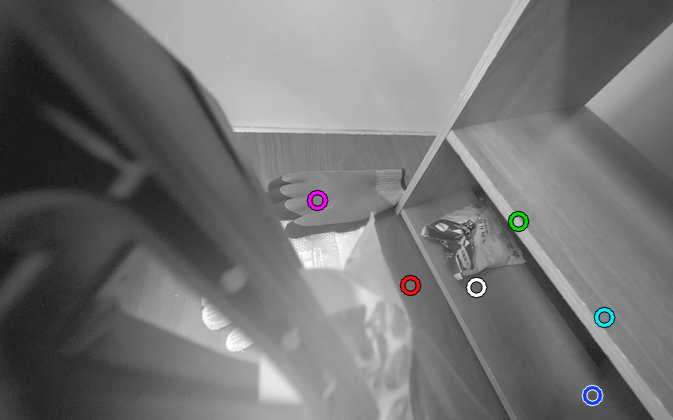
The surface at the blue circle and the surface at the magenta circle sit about 44.8 centimeters from each other.
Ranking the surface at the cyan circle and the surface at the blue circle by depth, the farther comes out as the surface at the blue circle.
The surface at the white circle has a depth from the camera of 36.2 centimeters.
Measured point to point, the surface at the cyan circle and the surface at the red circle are 20.3 centimeters apart.
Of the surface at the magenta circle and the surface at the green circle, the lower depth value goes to the surface at the green circle.
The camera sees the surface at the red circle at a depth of 35.7 centimeters.
